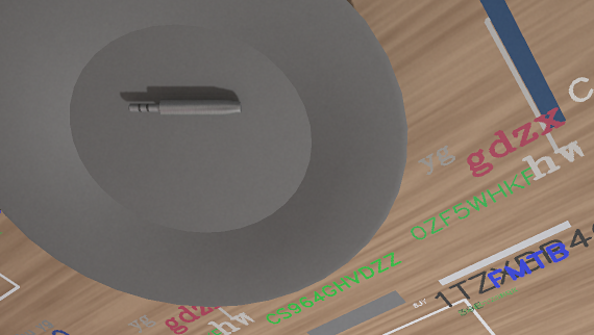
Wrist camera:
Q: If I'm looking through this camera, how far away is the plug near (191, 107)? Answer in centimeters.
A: 23.3 cm.
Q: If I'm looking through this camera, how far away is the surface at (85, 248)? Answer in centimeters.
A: 27.5 cm.
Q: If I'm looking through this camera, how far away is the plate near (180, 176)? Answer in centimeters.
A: 26.1 cm.
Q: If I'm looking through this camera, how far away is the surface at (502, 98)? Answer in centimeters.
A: 23.9 cm.
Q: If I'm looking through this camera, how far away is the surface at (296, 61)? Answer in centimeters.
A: 22.4 cm.
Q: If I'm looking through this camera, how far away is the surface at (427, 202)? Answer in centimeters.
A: 27.2 cm.
